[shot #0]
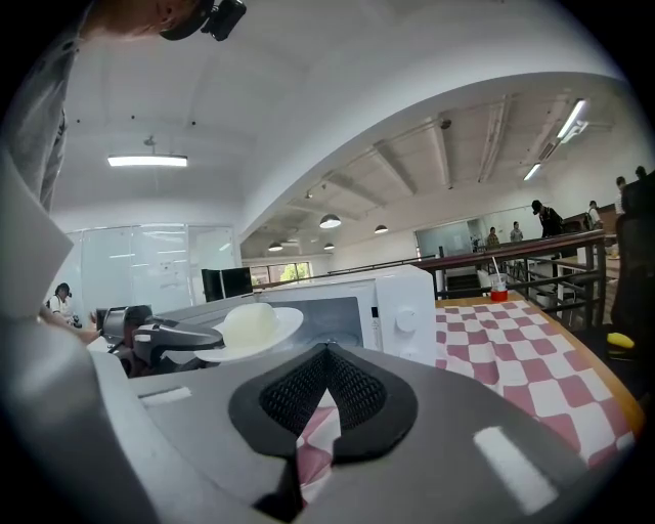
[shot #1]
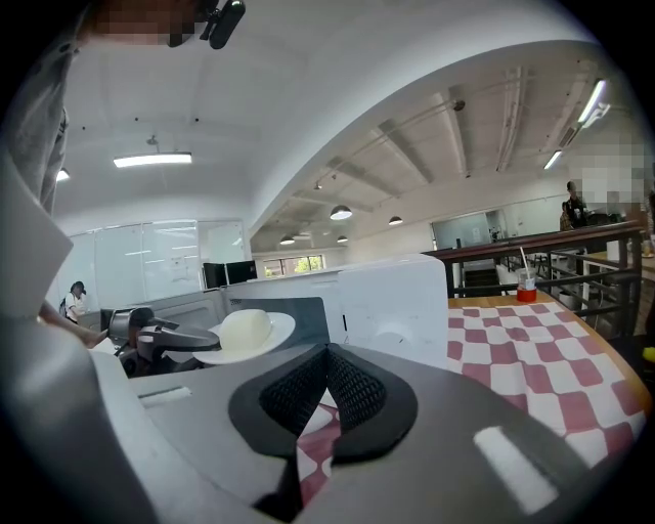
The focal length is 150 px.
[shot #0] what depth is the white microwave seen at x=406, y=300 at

24 cm

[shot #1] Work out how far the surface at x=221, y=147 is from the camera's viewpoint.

213 cm

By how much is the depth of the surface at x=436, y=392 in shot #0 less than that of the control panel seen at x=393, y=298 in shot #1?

8 cm

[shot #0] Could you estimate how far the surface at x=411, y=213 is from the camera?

465 cm

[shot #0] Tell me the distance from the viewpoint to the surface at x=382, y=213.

520 cm

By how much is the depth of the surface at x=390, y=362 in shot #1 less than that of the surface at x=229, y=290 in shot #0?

153 cm

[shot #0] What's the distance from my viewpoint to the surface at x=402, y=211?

482 cm

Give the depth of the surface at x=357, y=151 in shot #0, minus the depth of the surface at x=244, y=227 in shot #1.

-171 cm

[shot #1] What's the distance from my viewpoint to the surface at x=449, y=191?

371 cm

